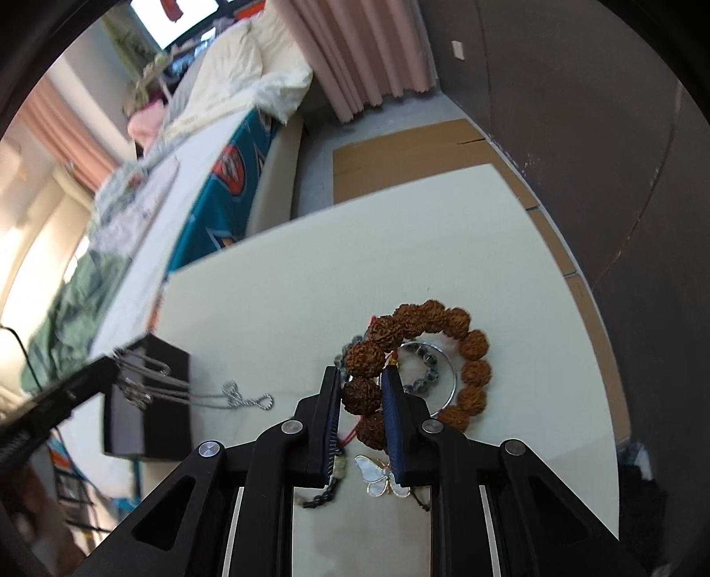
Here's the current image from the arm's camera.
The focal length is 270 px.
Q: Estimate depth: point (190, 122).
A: 84.0 cm
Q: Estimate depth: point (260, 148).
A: 74.7 cm
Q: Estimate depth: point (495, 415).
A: 14.2 cm
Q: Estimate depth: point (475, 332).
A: 15.4 cm
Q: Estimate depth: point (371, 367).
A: 12.3 cm
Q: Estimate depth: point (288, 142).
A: 95.3 cm
